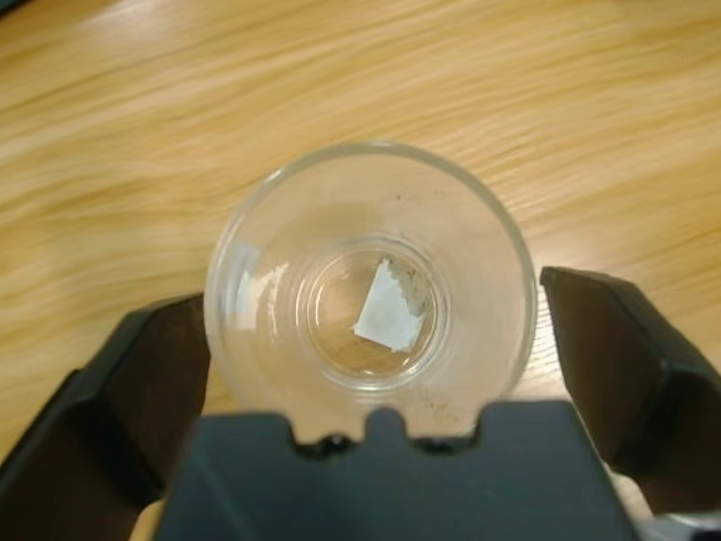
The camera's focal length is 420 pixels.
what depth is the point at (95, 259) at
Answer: Estimated at 7.1in.
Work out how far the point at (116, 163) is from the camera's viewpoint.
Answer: Roughly 7.2in from the viewpoint.
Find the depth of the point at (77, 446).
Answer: Approximately 2.7in.
